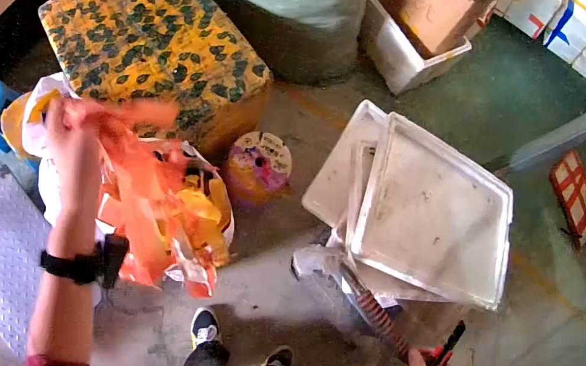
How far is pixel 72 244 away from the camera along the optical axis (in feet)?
1.169

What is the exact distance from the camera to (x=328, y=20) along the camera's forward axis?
4.516ft

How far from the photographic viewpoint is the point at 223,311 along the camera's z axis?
1459 mm

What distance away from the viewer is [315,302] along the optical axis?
139.1 cm

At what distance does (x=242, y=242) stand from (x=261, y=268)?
0.130m

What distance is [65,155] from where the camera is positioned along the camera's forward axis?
0.351 meters

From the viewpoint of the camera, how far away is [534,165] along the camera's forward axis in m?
1.589

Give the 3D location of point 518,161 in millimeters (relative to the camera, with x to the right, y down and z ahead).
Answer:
(1092, -79, 1550)

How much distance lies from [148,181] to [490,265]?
1.101 meters

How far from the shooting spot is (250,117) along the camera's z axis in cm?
126.1

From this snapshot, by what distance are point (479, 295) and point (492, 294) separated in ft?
0.227

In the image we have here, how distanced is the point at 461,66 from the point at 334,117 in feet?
3.332

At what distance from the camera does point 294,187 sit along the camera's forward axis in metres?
1.393

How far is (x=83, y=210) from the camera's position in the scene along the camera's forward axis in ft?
1.193

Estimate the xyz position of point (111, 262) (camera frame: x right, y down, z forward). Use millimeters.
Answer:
(-216, 101, 408)

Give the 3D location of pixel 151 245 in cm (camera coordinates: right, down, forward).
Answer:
(-26.0, 12.0, 65.2)
